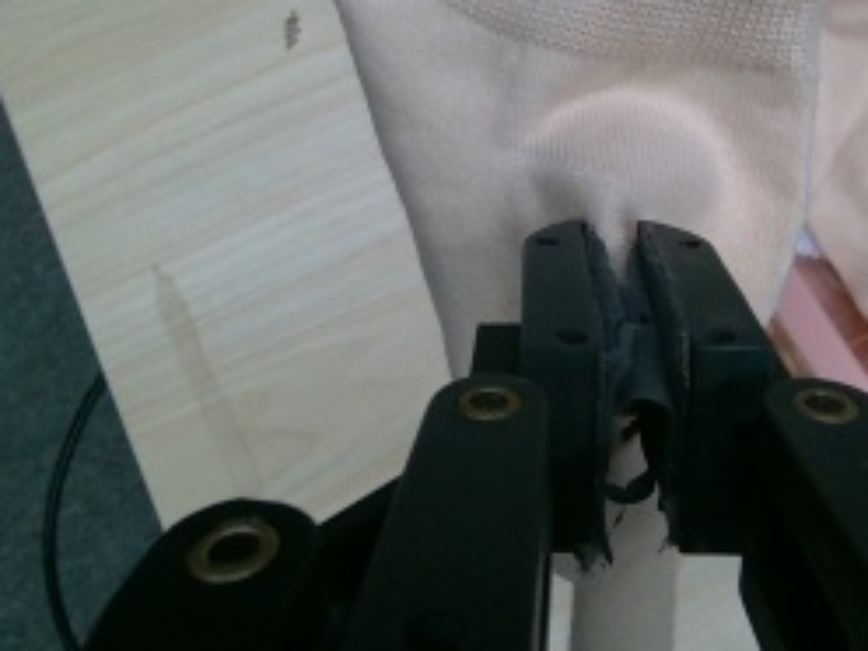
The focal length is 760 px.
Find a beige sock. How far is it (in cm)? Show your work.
Pixel: (589, 82)
Edge pixels: (374, 123), (807, 161)
Span in the image = sqrt((807 - 374)^2 + (161 - 123)^2) = 435 px
Physical span: about 8.1 cm
Distance from the camera = focal length * physical span / span in the image = 760 * 8.1 / 435 = 14.2 cm
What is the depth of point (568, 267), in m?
0.099
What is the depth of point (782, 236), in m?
0.144
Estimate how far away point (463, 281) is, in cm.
14.2
